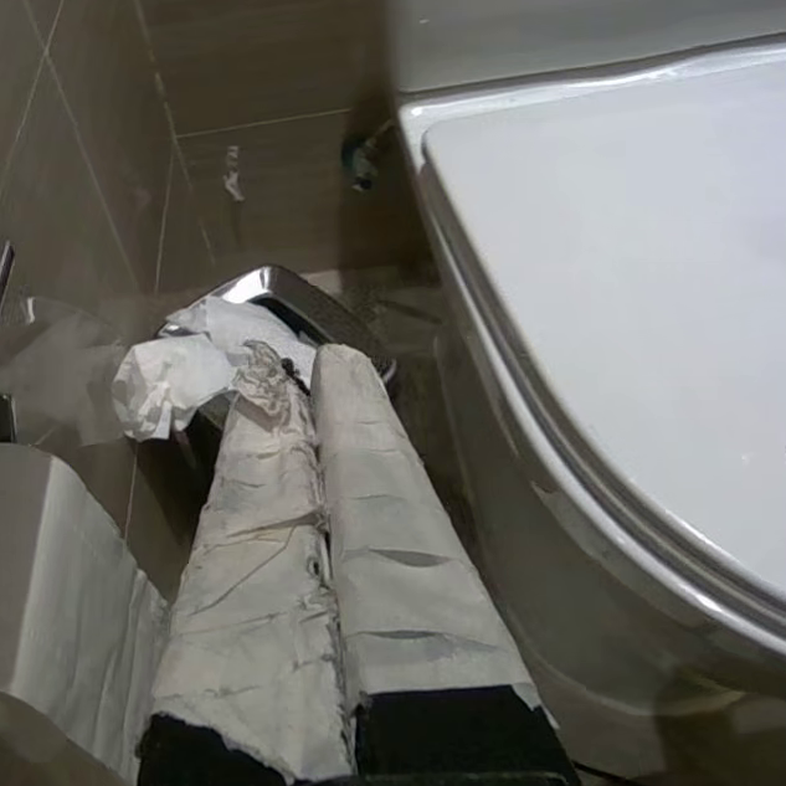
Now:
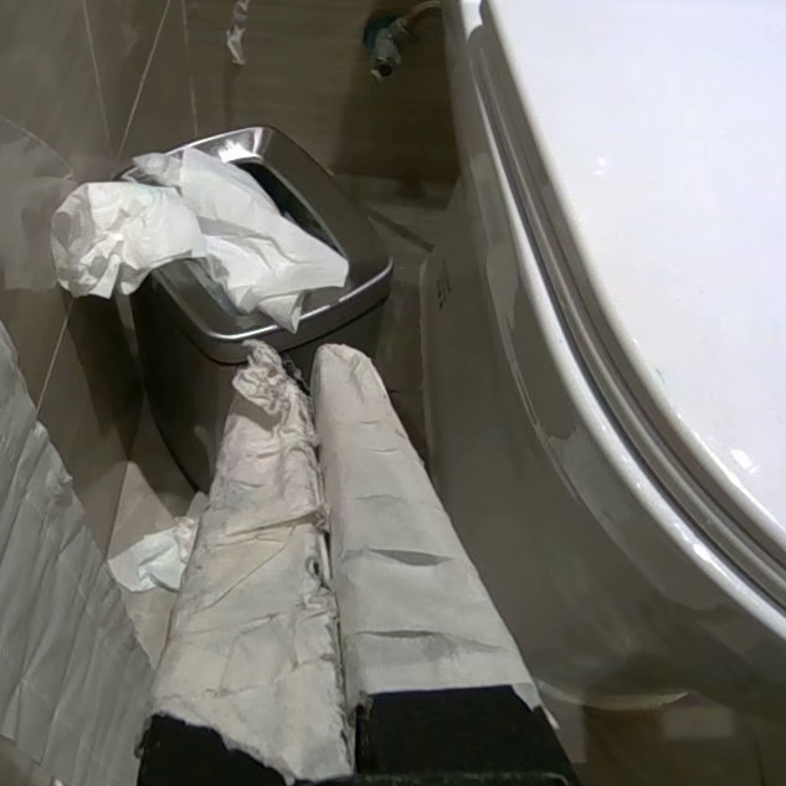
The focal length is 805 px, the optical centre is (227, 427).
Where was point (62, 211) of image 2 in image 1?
[118, 379]
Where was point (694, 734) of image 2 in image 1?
[762, 726]
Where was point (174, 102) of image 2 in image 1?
[190, 241]
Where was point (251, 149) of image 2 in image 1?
[262, 286]
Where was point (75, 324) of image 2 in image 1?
[143, 464]
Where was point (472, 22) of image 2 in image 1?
[419, 161]
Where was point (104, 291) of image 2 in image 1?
[163, 433]
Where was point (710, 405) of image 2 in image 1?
[648, 456]
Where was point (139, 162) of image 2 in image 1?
[171, 318]
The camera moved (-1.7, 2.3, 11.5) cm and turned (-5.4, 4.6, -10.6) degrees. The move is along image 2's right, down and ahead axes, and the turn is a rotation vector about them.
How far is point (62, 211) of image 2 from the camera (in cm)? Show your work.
Same point in image 1: (118, 379)
Lens distortion: small
Corrected for the turn = (118, 379) rotated by (5.4, -4.6, 10.6) degrees = (68, 275)
Parallax in y = 275 - 211 = 64 px
Pixels from centre = 275 - 427 = -152 px
Depth = (focal length * move down - pixels from centre * move ahead) / parallax = (805 * 2.3 - (-152) * 11.5) / 64 = (1851.5 - (-1748)) / 64 = 3599.5 / 64 = 56.2 cm
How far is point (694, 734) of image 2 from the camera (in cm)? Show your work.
Same point in image 1: (762, 726)
Lens distortion: small
Corrected for the turn = (762, 726) rotated by (5.4, -4.6, 10.6) degrees = (607, 711)
Parallax in x = 607 - 694 = -87 px
Pixels from centre = 607 - 227 = 380 px
Depth = (focal length * move right - pixels from centre * move ahead) / parallax = (805 * (-1.7) - 380 * 11.5) / (-87) = (-1368.5 - 4370) / (-87) = -5738.5 / (-87) = 66.0 cm
